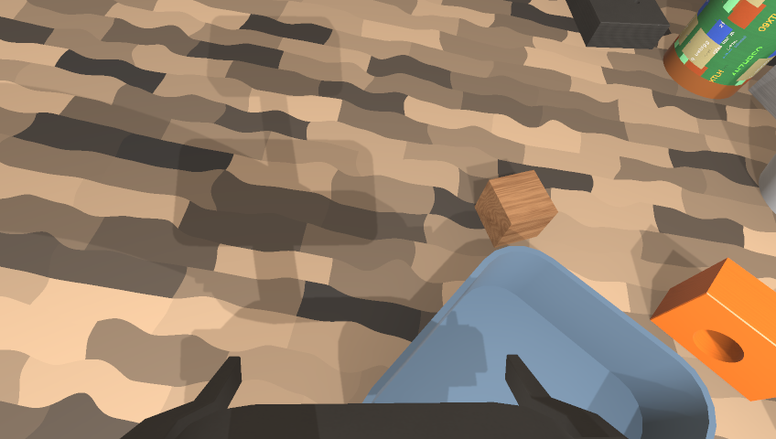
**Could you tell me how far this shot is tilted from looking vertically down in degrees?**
30°.

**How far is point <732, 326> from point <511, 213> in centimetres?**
12 cm.

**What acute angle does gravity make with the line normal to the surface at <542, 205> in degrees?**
0°.

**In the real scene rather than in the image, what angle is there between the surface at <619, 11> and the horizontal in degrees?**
0°.

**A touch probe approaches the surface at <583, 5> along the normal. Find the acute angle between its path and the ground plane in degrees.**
0°.

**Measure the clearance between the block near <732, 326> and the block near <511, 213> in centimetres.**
8 cm.

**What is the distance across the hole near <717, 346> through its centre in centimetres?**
2 cm.

